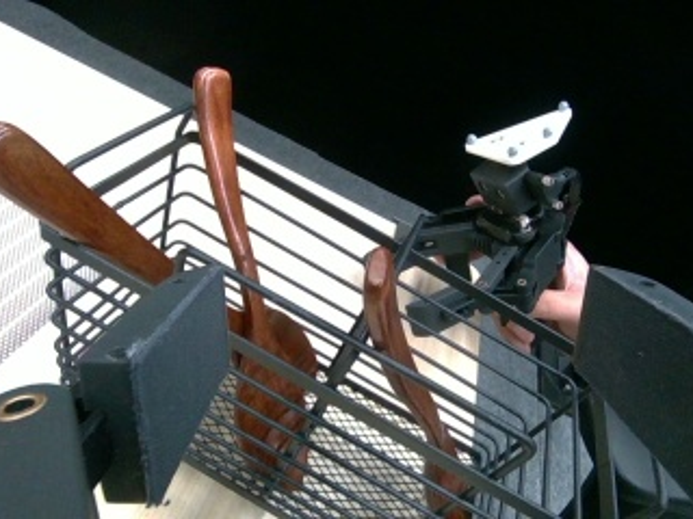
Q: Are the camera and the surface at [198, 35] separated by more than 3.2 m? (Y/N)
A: N
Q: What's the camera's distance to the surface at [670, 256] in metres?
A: about 1.30 m
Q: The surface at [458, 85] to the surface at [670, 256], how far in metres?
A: about 0.78 m
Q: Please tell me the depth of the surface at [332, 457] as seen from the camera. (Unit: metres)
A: about 0.17 m
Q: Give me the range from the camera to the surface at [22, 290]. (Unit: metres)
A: about 0.26 m
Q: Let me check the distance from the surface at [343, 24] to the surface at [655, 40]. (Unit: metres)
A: about 0.73 m
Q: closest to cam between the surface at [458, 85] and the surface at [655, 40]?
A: the surface at [655, 40]
